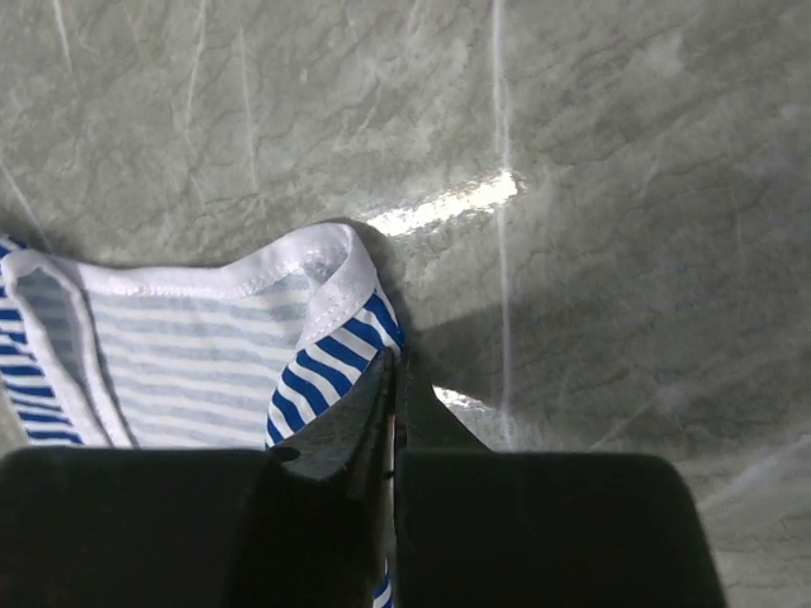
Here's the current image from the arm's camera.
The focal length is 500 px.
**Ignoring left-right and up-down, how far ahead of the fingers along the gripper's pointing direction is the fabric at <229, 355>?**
1.8 cm

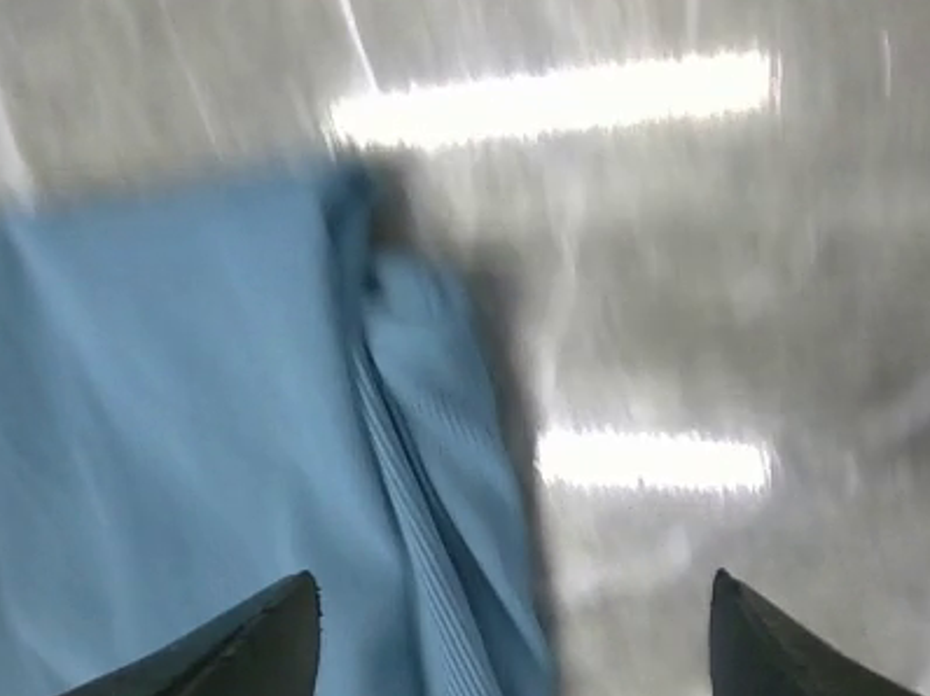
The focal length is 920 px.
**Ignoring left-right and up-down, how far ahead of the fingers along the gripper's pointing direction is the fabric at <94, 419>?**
9.5 cm

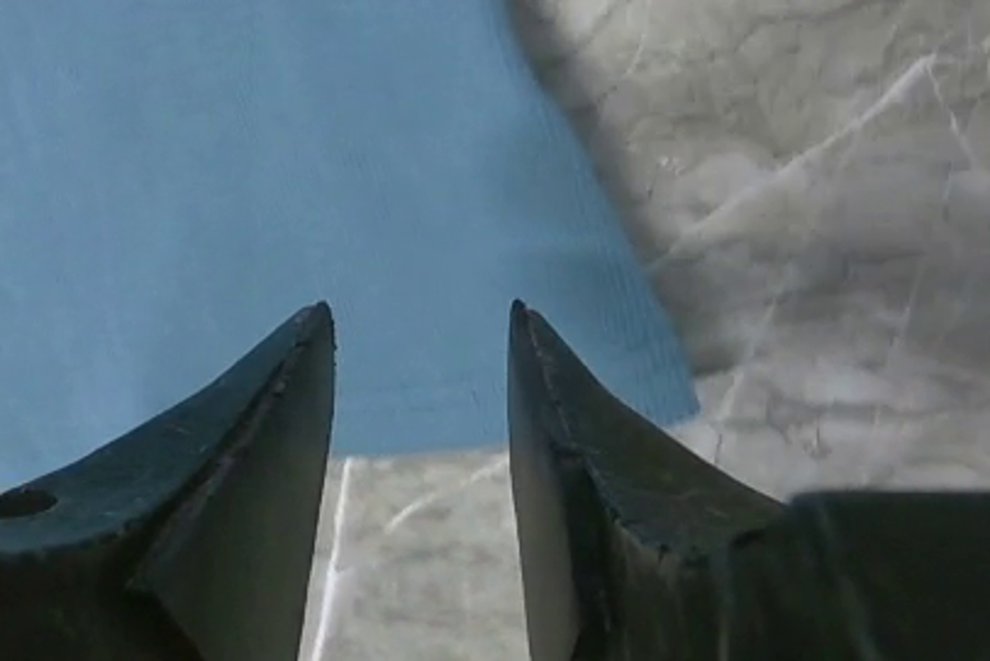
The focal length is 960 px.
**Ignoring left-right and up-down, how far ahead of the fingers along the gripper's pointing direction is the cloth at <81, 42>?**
9.1 cm

